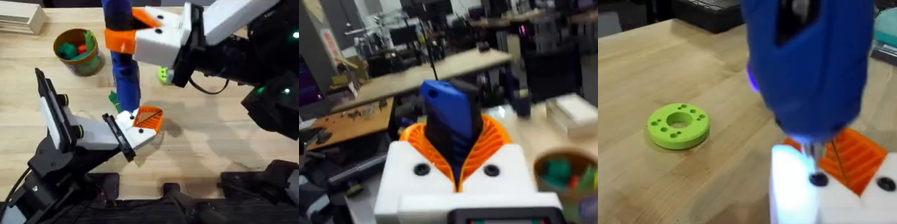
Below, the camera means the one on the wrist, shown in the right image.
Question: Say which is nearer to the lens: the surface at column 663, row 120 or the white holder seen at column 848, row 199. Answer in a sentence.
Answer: Checking the surface at column 663, row 120 against the white holder seen at column 848, row 199, the one with less depth is the white holder seen at column 848, row 199.

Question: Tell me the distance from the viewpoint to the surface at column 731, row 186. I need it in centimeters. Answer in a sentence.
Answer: The distance between the lens and the surface at column 731, row 186 is 33.4cm.

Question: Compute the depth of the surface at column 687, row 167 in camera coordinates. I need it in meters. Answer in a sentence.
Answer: The depth of the surface at column 687, row 167 is 0.351m.

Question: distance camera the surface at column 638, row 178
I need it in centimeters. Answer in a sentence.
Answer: The distance between the lens and the surface at column 638, row 178 is 33.0cm.

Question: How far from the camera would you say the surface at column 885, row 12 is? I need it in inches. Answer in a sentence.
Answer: The camera sees the surface at column 885, row 12 at a depth of 28.4in.

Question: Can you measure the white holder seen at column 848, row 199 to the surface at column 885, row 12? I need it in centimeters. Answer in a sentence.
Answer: The surface at column 885, row 12 lies at a distance from the white holder seen at column 848, row 199 of about 77.8cm.

